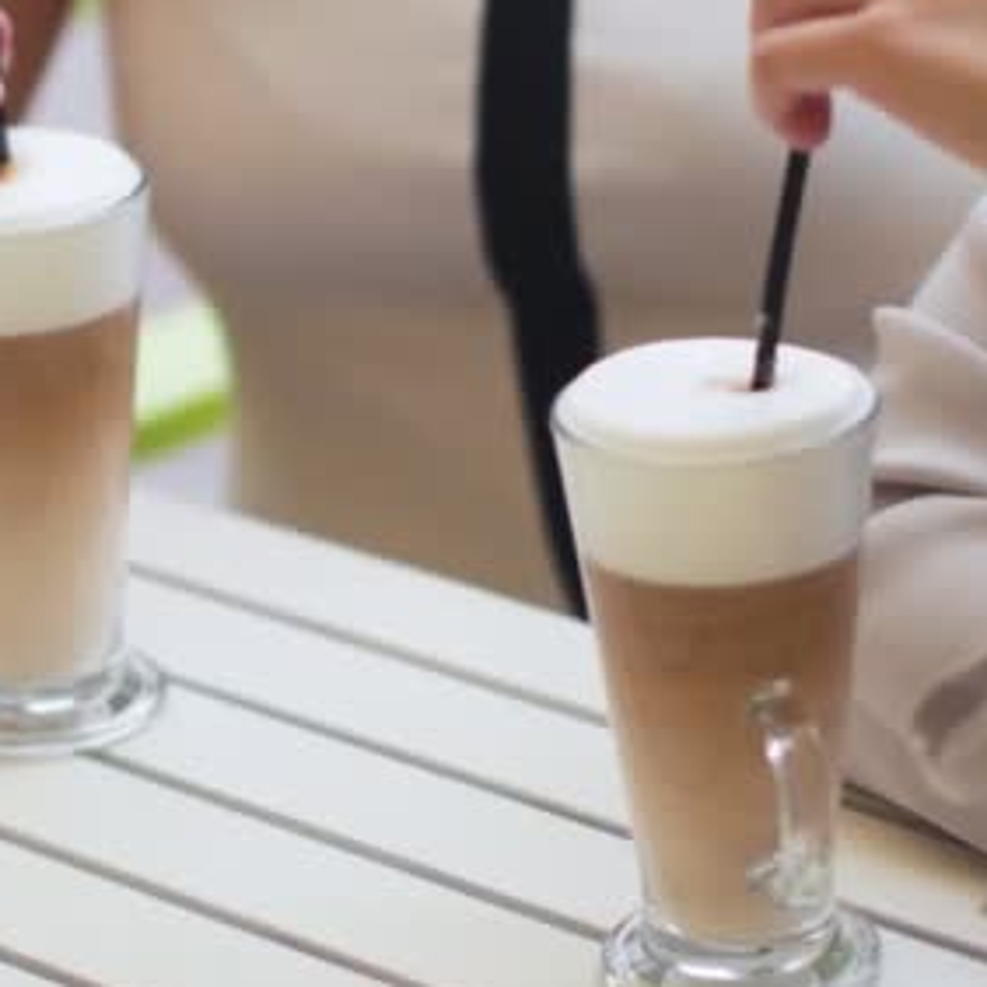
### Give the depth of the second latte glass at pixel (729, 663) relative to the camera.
Roughly 1.136 m

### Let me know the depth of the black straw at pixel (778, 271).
Roughly 1.135 m

